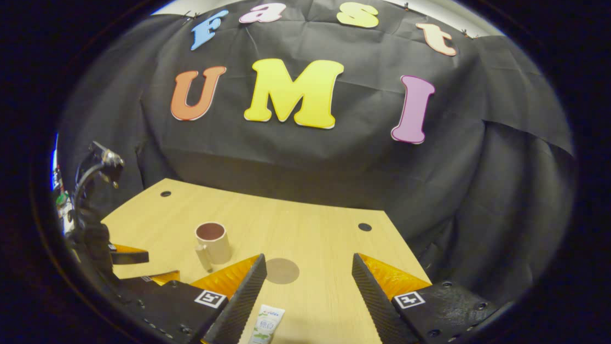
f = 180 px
1. Which one is more distant from the lens: point (344,264) or point (333,98)?
Point (333,98).
2. How far would I have to move to get from point (344,264) to point (264,116) in a straight line, in centimetres?
59 cm.
3. What is the Euclidean distance between point (282,126) and point (225,98), in centimetres?
27 cm.
4. So how far away from us is point (264,116) in this picture, in centimetres?
60 cm.
5. Straight-line distance, point (333,98) to point (352,238), in centimetres?
53 cm.
